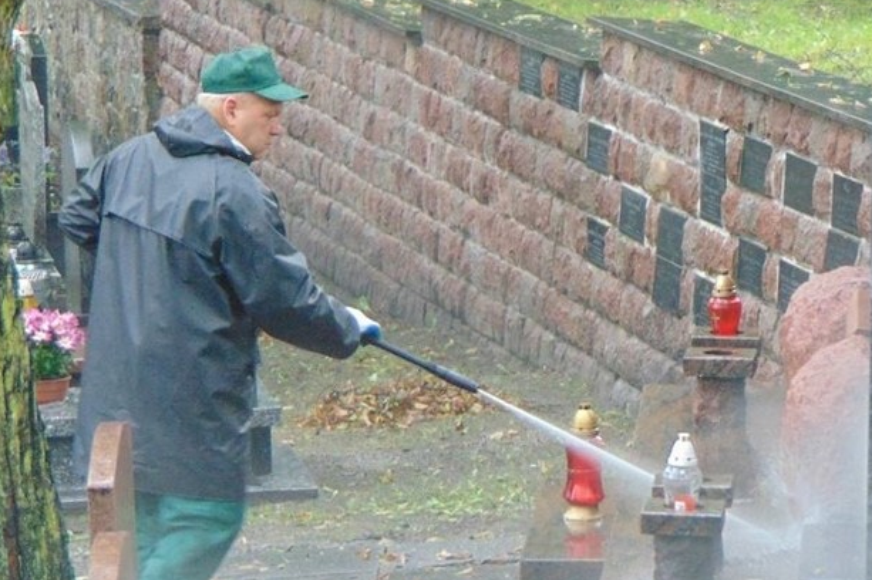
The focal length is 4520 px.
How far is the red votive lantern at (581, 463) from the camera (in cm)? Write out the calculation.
Opposite edges: (584, 402), (583, 523)
Actual span ≈ 38.0 cm
Span in the image = √((584 − 583)² + (523 − 402)²) = 121 px
Depth = focal length × actual span ÷ span in the image = 4520 × 38.0 ÷ 121 = 1419.5 cm
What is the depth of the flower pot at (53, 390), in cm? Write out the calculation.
Opposite edges: (35, 386), (70, 386)
Actual span ≈ 14.7 cm
Span in the image = 70 − 35 = 35 px
Depth = focal length × actual span ÷ span in the image = 4520 × 14.7 ÷ 35 = 1898.4 cm
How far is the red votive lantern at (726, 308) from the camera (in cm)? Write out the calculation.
Opposite edges: (724, 270), (724, 337)
Actual span ≈ 21.4 cm
Span in the image = 337 − 270 = 67 px
Depth = focal length × actual span ÷ span in the image = 4520 × 21.4 ÷ 67 = 1443.7 cm
